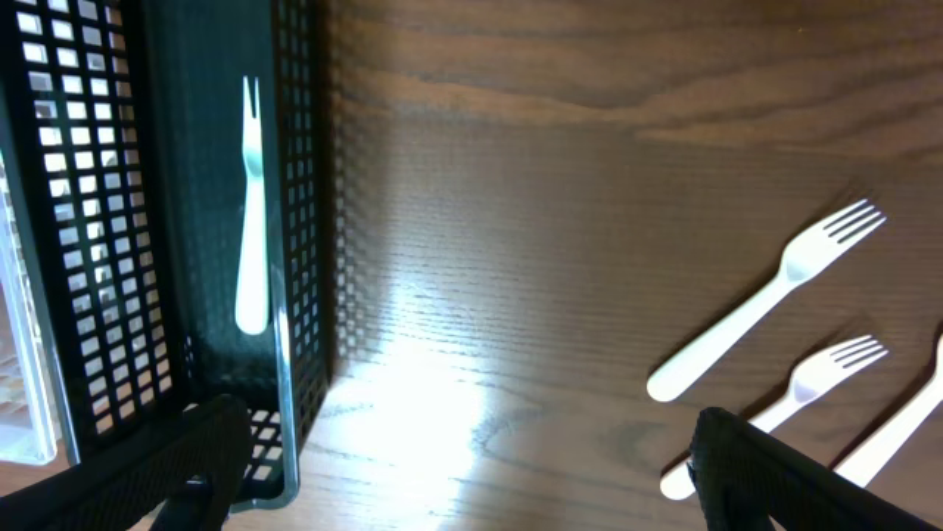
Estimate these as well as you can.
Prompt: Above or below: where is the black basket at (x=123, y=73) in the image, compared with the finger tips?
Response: above

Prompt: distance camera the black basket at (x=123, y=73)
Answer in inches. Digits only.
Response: 10.3

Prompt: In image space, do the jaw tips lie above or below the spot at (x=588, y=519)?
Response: above

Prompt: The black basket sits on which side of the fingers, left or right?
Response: left

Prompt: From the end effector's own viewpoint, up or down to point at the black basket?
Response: up

